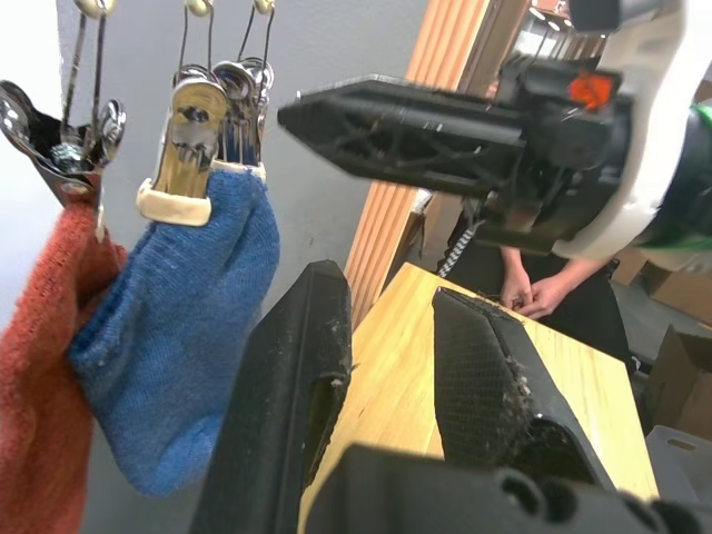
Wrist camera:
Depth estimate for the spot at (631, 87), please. Estimated at 12.1 cm.
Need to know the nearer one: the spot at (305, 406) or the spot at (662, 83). The spot at (305, 406) is nearer the lens.
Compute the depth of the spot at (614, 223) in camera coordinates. Approximately 12.6 cm.
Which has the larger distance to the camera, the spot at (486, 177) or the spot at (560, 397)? The spot at (486, 177) is more distant.
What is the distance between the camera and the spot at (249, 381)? The camera is 6.3 cm from the spot at (249, 381).
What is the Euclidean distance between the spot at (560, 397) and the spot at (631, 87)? It's about 10.2 cm.
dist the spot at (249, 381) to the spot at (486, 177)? About 9.3 cm apart.
